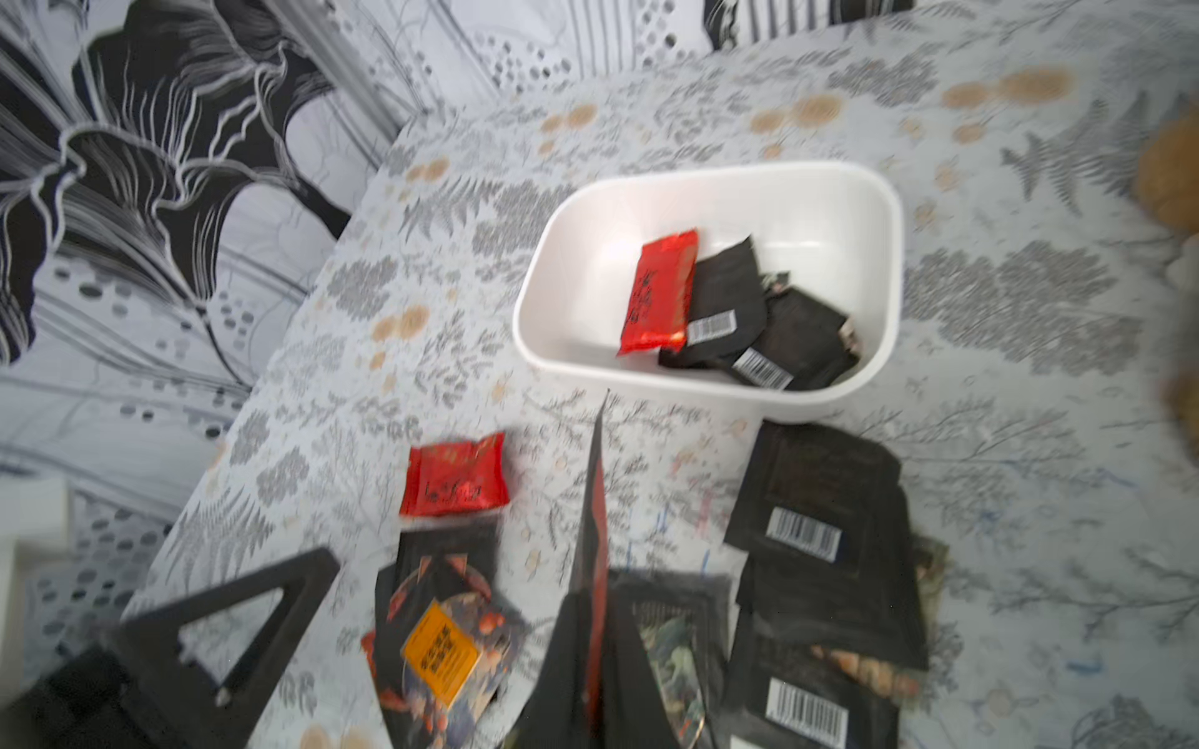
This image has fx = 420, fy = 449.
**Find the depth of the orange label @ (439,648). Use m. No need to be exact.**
around 0.28 metres

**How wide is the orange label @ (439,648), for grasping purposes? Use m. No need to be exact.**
around 0.05 metres

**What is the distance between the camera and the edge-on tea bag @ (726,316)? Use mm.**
around 306 millimetres

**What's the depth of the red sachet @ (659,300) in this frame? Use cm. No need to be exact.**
around 33 centimetres

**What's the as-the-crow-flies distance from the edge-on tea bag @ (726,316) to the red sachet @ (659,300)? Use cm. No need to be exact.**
around 5 centimetres

